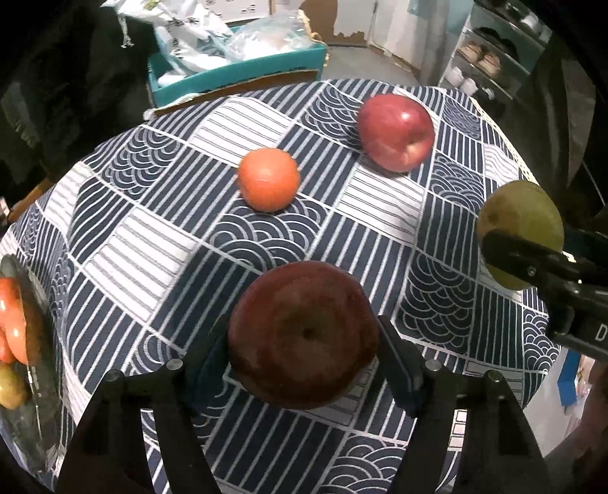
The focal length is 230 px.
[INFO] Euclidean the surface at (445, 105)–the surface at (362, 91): 14.8 cm
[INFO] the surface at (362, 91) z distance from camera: 22.3 cm
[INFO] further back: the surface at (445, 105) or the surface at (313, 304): the surface at (445, 105)
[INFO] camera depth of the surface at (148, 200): 16.2 cm
